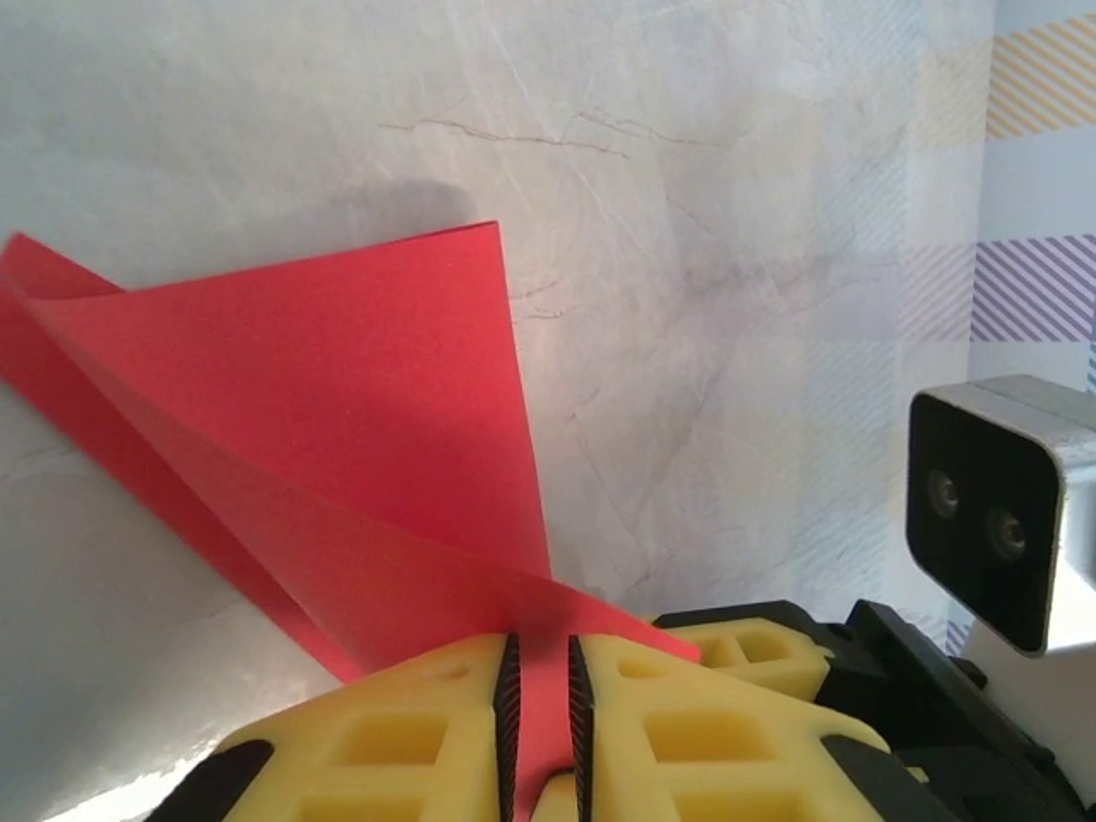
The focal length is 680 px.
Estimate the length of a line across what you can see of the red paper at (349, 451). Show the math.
Actual size ≈ 6.9 cm
Endpoints: (233, 581), (504, 281)
Size in the image = √((504 − 233)² + (581 − 281)²) = 404 px
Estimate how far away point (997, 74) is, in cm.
55.9
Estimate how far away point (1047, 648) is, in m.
0.113
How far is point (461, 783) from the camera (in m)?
0.056
